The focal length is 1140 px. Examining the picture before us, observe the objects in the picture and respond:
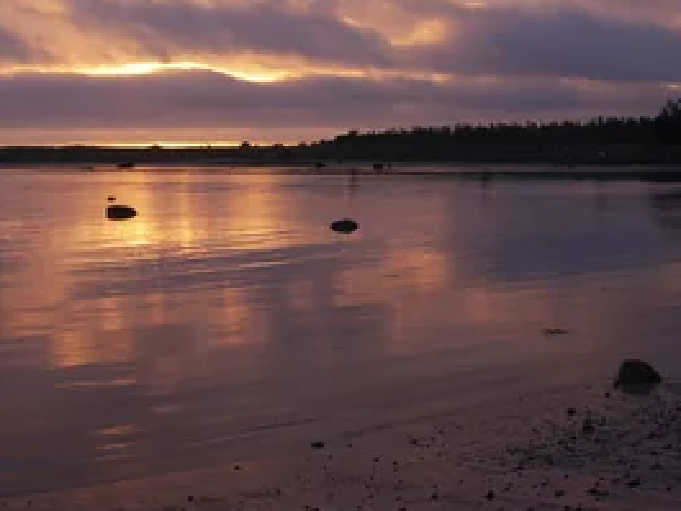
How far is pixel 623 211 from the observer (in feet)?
180

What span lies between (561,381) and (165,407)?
5.55m

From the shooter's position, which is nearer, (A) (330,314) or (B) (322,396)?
(B) (322,396)

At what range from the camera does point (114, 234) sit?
42.7 m

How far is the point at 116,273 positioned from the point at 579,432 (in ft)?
60.8

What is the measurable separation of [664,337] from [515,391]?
17.8 ft

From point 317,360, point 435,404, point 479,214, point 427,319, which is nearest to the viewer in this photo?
point 435,404

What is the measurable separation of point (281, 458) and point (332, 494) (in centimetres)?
146

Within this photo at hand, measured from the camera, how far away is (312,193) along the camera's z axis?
7689cm

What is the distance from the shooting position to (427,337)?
20159 millimetres

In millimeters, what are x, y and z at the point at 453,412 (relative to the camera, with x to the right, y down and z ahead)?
(1363, 1928, 14453)

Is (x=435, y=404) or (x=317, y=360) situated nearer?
(x=435, y=404)

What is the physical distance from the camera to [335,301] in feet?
80.9

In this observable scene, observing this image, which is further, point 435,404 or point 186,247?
point 186,247

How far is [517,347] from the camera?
62.7 feet

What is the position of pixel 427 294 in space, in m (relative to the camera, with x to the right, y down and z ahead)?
(1.91, 0.85, 26.02)

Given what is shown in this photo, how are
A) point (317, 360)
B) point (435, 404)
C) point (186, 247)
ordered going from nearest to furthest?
point (435, 404), point (317, 360), point (186, 247)

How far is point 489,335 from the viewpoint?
20445 mm

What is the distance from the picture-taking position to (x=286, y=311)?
75.7ft

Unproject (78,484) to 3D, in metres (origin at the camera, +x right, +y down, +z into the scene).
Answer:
(-2.62, 2.29, 11.24)

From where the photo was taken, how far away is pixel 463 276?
2942 centimetres

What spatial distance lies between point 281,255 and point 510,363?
1745 centimetres

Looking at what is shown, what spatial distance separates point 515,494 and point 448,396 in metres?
4.43
